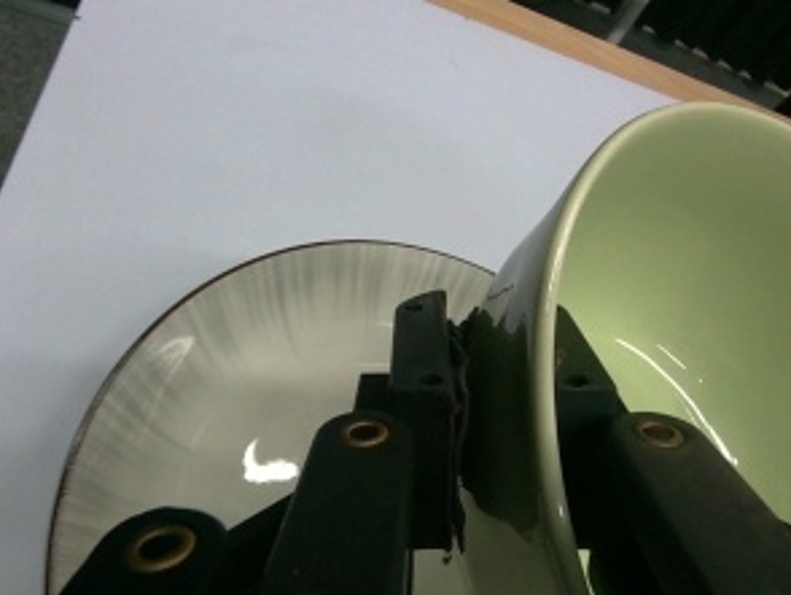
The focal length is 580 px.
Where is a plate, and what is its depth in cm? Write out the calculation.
Pixel: (221, 391)
Opposite edges: (46, 587), (384, 243)
Size in the image = √((384 - 46)² + (587 - 243)²) = 482 px
Physical size ≈ 12.7 cm
Distance = focal length · physical size / size in the image = 580 · 12.7 / 482 = 15.3 cm
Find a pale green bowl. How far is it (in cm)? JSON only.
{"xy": [760, 300], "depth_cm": 17.1}
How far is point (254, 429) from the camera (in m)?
0.168
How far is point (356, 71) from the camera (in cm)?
29.2
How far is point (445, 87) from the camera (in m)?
0.317
